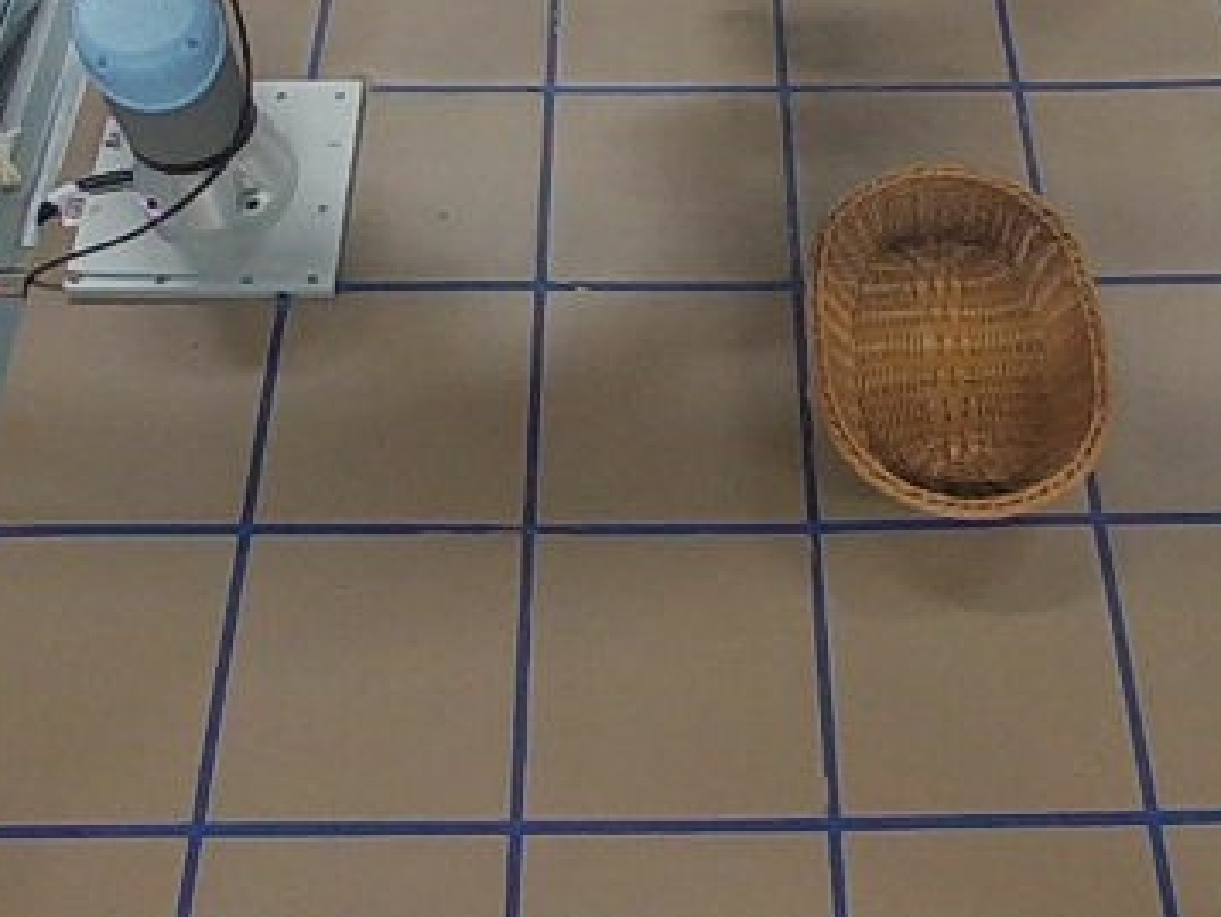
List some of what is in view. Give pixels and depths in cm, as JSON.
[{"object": "woven wicker basket", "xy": [962, 316], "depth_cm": 113.9}]
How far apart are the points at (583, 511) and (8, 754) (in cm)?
48.1
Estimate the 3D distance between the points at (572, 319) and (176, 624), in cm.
42.2
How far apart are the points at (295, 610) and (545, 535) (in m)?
0.211
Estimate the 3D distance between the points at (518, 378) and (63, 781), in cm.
47.7
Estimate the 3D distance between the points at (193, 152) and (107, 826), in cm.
55.1
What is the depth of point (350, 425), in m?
1.113
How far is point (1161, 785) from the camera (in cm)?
95.4
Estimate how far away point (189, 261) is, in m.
1.181
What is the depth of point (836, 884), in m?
0.925
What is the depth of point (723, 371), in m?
1.136
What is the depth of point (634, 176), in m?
1.242
